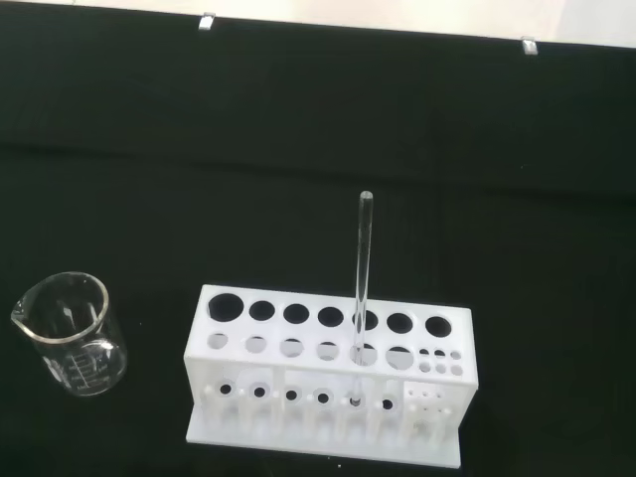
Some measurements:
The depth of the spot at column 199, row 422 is 520 mm.
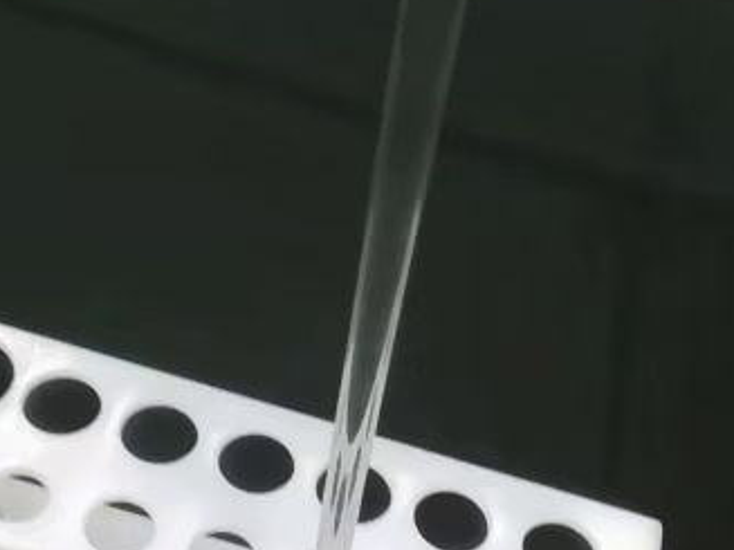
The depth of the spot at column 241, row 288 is 542 mm.
